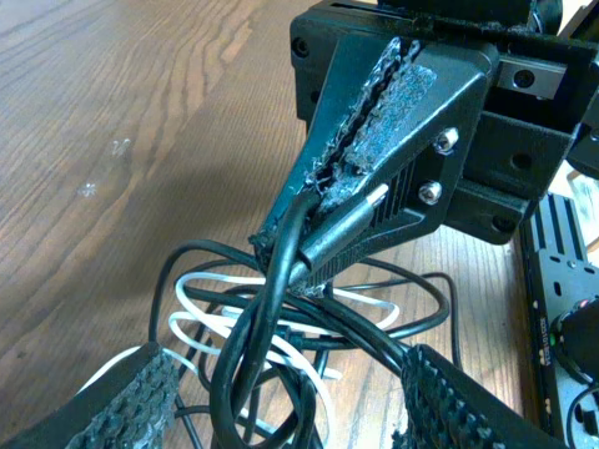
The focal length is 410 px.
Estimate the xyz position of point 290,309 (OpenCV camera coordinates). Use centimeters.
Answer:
(-0.3, 3.0, 14.3)

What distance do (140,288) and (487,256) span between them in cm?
33.9

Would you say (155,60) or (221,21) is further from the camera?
(221,21)

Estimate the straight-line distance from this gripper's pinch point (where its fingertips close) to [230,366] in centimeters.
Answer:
2.0

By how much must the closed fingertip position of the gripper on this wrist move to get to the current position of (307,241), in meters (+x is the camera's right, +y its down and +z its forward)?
(0.005, -0.030, 0.008)

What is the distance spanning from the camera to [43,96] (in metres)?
0.432

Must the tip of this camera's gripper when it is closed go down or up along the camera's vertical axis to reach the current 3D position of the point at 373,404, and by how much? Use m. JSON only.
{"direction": "down", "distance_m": 0.104}

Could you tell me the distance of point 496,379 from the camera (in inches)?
13.45

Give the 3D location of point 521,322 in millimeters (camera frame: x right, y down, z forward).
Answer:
(208, 92, 382)

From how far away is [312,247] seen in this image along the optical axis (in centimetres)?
10.3

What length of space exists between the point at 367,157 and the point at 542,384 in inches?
13.01

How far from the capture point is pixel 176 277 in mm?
337

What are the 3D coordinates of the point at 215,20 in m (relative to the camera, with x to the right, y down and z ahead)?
(-0.126, -0.304, 0.598)

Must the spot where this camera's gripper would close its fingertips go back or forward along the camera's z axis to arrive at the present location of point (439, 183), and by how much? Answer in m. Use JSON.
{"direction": "forward", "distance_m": 0.036}

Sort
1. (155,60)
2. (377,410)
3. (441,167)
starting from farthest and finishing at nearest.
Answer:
(155,60)
(377,410)
(441,167)

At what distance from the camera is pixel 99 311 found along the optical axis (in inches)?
12.12

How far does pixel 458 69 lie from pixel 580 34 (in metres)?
0.102

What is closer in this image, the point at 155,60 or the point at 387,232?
the point at 387,232

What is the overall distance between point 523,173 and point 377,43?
0.065 meters

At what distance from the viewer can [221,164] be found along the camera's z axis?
0.426 meters

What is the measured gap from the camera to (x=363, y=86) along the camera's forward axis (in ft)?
0.391

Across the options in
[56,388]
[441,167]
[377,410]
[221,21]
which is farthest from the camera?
[221,21]

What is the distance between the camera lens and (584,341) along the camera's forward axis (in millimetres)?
314

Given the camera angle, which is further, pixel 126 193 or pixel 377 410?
pixel 126 193

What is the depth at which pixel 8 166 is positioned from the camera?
1.212 ft

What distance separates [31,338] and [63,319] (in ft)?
0.075

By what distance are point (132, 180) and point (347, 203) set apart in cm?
33.4
